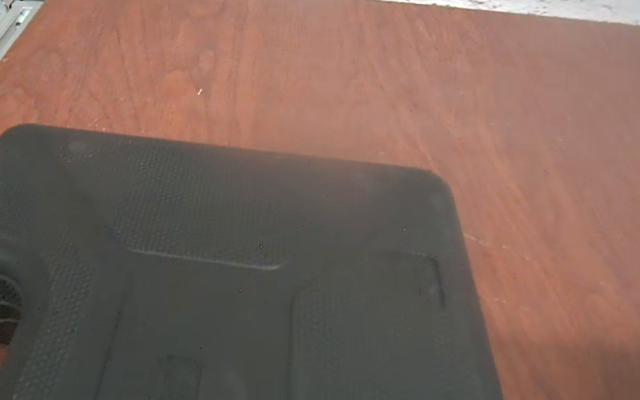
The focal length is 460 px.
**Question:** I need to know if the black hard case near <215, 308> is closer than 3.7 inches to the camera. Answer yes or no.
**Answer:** No.

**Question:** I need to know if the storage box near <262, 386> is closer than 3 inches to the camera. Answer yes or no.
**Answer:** No.

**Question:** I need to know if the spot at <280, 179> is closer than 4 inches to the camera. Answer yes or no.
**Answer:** No.

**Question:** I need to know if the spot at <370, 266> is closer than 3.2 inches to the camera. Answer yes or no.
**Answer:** No.

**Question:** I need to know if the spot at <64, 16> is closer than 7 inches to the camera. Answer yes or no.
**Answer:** No.

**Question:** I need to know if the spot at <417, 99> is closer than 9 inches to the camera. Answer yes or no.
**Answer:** No.

